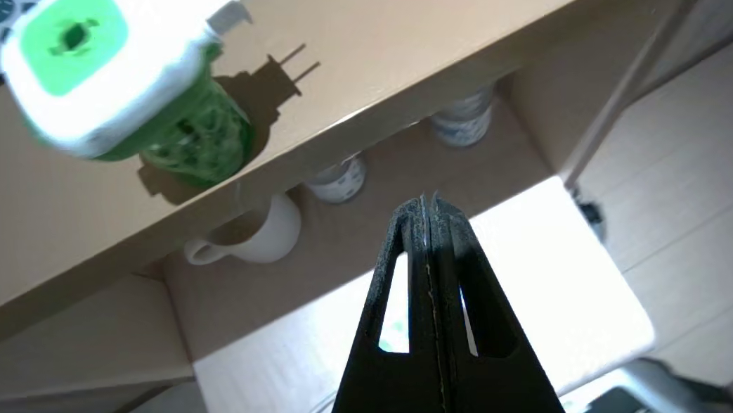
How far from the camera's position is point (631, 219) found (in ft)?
3.91

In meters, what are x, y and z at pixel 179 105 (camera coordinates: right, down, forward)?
(-0.065, -0.035, 0.163)

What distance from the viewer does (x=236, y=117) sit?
0.21 metres

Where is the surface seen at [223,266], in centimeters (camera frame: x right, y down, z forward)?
(-17.5, 7.4, 55.9)

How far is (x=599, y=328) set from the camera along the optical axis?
456mm

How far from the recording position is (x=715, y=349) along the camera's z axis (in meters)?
1.08

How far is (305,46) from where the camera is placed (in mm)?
236

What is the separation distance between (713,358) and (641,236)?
1.136 feet

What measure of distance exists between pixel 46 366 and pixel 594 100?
462mm

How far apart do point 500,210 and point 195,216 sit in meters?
0.37

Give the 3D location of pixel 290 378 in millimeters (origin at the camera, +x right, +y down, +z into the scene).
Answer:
(-86, 195, 509)

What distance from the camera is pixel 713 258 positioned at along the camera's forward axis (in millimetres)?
1147

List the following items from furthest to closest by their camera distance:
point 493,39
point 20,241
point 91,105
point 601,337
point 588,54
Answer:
point 601,337, point 588,54, point 20,241, point 493,39, point 91,105

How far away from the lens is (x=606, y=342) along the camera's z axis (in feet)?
1.48

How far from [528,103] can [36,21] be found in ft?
1.36

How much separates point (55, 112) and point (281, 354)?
1.373 ft

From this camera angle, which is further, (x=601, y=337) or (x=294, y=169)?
(x=601, y=337)

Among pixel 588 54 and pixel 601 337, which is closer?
pixel 588 54

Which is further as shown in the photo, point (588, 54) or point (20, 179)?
point (588, 54)

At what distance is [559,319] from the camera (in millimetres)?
466

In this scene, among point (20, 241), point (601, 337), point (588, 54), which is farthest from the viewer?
point (601, 337)

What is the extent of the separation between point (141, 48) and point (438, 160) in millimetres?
416

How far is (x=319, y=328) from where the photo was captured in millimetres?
516
